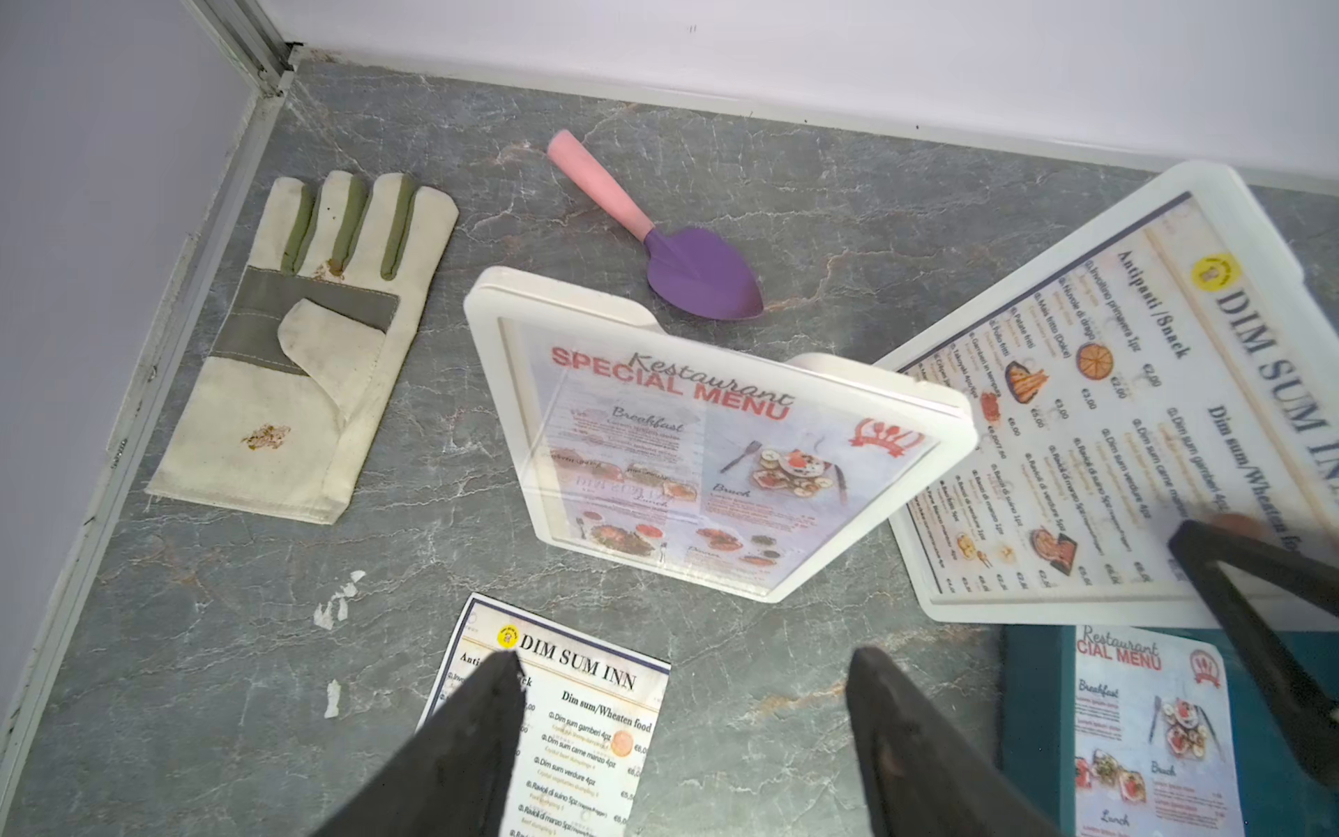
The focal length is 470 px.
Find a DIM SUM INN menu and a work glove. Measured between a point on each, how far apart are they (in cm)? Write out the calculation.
DIM SUM INN menu: pixel (593, 684), depth ≈ 30.4 cm
Work glove: pixel (276, 428), depth ≈ 33.3 cm
Gap in the image plane ≈ 27.7 cm
Depth gap = 33.3 − 30.4 = 2.9 cm
Distance = √(gap in the image plane² + depth gap²) = √(27.7² + 2.9²) = 27.9 cm
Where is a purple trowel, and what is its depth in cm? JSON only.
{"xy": [699, 274], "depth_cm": 38.5}
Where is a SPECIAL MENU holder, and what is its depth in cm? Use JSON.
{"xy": [708, 466], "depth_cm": 19.8}
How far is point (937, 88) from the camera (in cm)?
44.5
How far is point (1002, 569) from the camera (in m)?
0.28
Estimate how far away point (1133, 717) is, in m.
0.32
